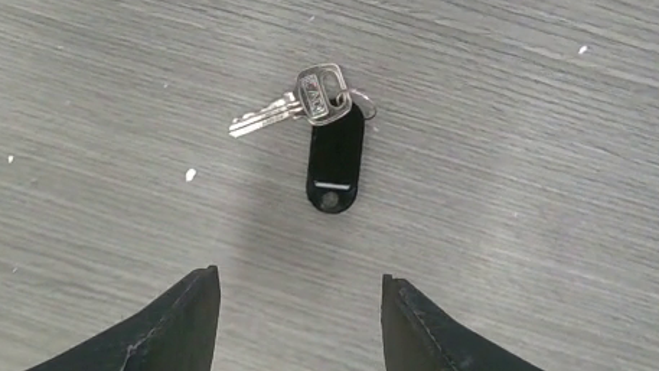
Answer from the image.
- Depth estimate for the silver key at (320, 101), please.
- I'd say 9.4 inches.
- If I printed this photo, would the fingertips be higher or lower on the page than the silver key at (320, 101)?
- In the photo, the fingertips appear lower than the silver key at (320, 101).
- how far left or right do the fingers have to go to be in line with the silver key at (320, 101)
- Close to 0.3 inches right.
